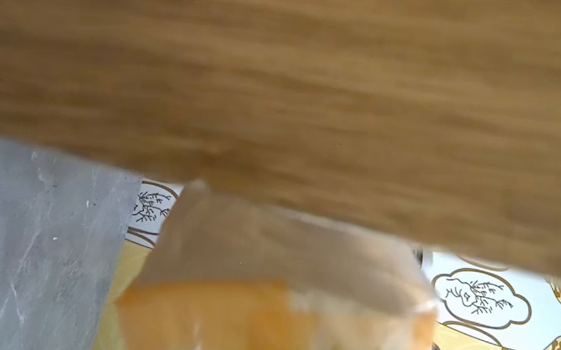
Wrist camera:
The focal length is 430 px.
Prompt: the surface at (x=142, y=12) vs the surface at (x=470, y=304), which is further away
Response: the surface at (x=470, y=304)

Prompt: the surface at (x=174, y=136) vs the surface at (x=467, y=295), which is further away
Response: the surface at (x=467, y=295)

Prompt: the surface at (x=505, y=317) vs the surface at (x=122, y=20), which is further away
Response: the surface at (x=505, y=317)

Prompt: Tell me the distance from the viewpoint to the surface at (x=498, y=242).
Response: about 43 millimeters

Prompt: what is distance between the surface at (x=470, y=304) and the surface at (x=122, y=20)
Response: about 829 millimeters

